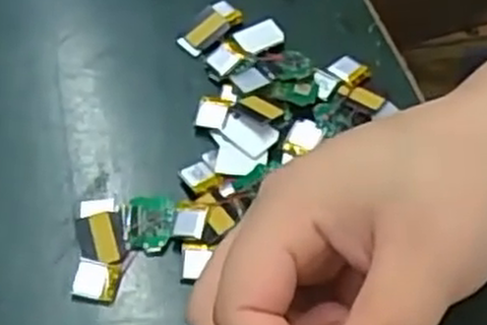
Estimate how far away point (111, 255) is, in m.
0.32
